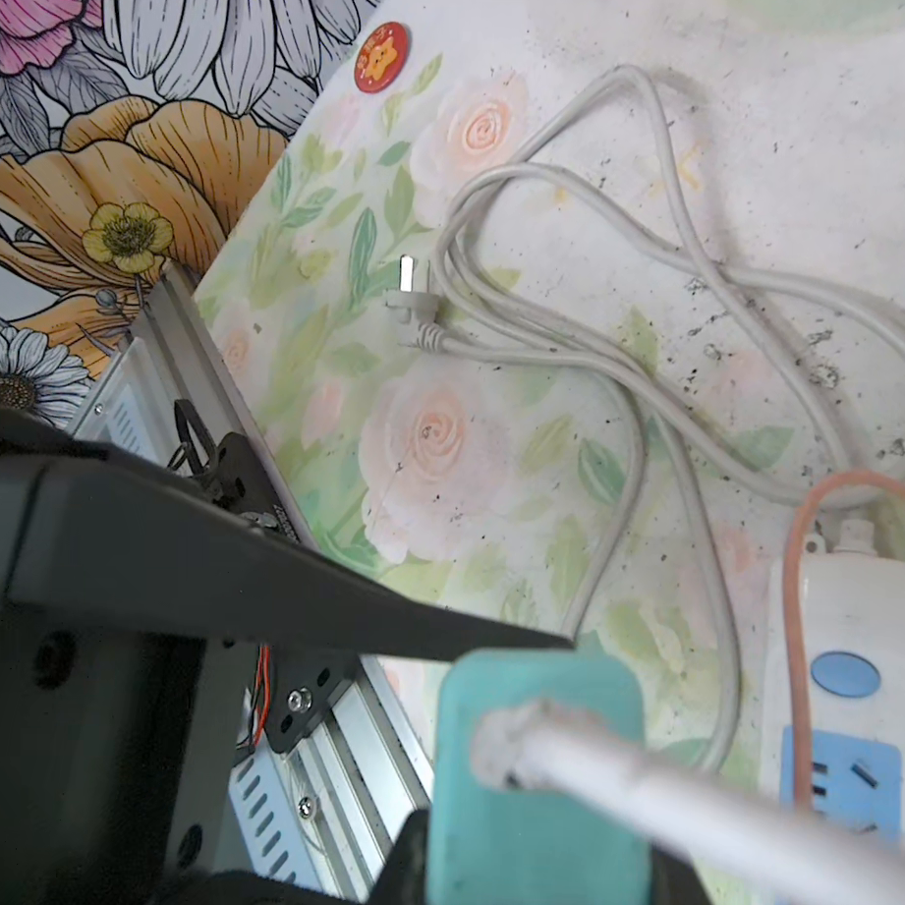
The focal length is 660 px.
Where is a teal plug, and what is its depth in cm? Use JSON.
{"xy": [538, 877], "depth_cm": 7.4}
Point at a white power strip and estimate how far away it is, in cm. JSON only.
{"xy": [873, 602], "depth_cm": 20.7}
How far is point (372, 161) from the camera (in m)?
0.45
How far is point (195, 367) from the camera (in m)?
0.51
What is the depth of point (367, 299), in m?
0.42
